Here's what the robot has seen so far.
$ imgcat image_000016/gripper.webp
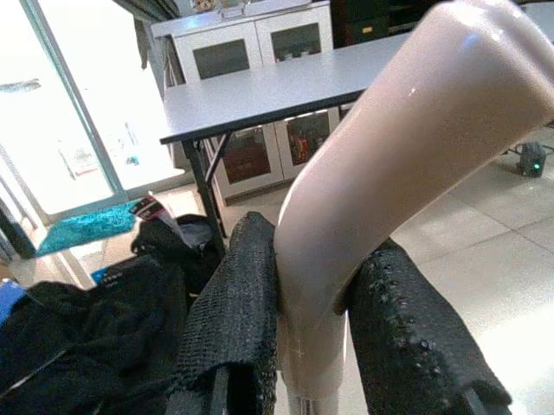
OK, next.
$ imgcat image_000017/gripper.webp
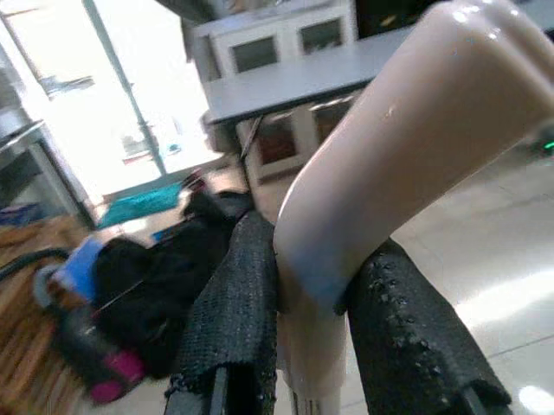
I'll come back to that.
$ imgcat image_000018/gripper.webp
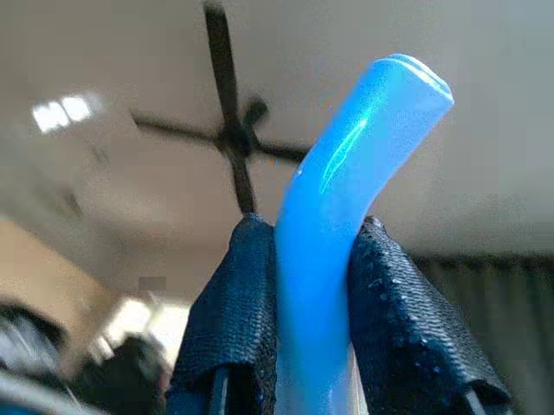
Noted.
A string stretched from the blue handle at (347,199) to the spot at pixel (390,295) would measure 0.025m.
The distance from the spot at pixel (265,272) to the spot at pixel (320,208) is 0.019m.
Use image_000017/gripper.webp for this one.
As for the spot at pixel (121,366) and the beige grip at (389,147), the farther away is the spot at pixel (121,366).
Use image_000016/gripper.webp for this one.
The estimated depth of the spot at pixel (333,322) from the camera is 0.086m.
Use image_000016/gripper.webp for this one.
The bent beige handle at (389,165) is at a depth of 0.061m.
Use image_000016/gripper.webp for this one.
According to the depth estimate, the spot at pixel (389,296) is 0.064m from the camera.
